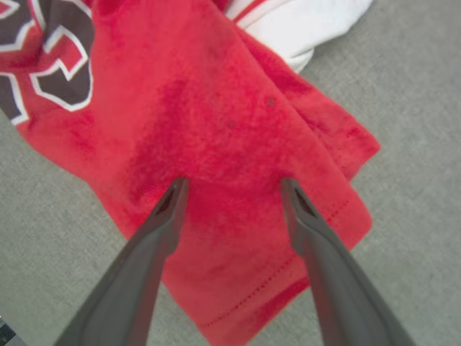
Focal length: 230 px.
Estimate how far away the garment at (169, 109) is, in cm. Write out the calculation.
True size ≈ 10.2 cm
Endpoints: (89, 183), (249, 36)
Apparent size = √((249 - 89)² + (183 - 36)²) = 217 px
Depth = focal length × true size / apparent size = 230 × 10.2 / 217 = 10.8 cm
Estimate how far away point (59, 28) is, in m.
0.10
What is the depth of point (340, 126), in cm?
12.1
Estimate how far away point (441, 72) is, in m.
0.14
